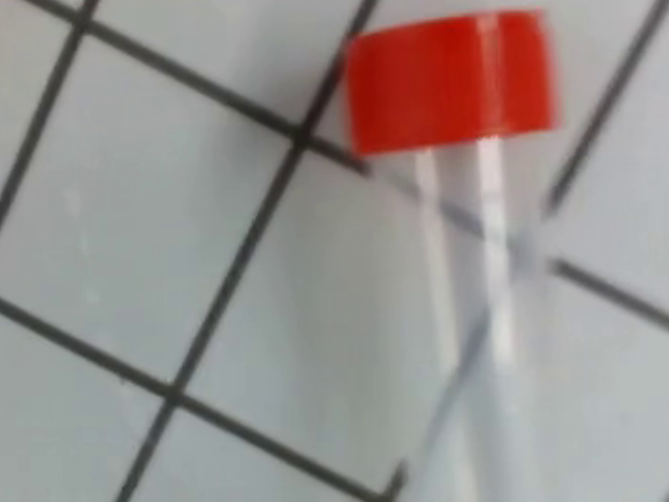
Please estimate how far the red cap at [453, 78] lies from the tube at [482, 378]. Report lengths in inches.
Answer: Roughly 1.9 inches.
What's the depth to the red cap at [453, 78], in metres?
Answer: Looks like 0.164 metres.
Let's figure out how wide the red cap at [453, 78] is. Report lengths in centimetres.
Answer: About 1.8 centimetres.
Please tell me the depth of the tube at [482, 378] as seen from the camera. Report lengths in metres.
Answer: The tube at [482, 378] sits about 0.187 metres away.
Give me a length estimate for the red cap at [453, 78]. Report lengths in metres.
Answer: It comes to about 0.031 metres.
